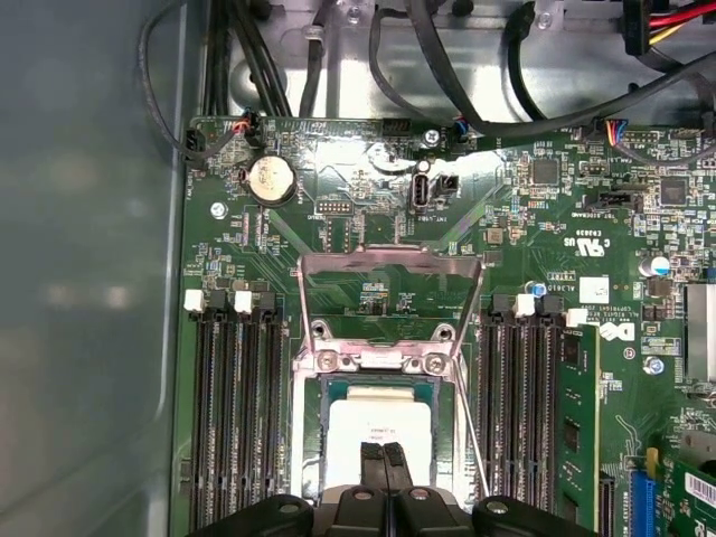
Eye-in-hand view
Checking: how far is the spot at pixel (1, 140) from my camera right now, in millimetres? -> 101 millimeters
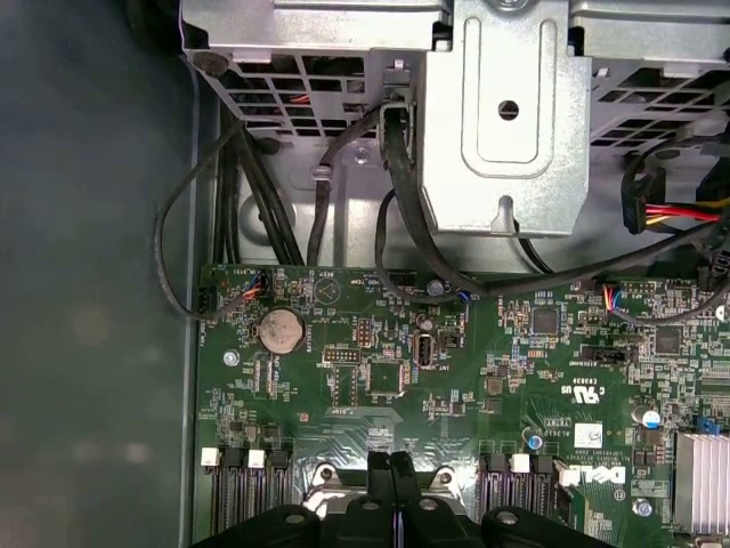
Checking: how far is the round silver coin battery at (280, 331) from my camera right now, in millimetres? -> 205 millimeters
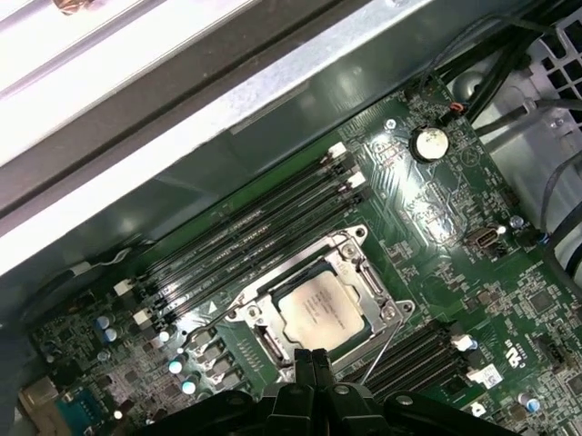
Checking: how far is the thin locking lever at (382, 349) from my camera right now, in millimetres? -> 215 millimeters
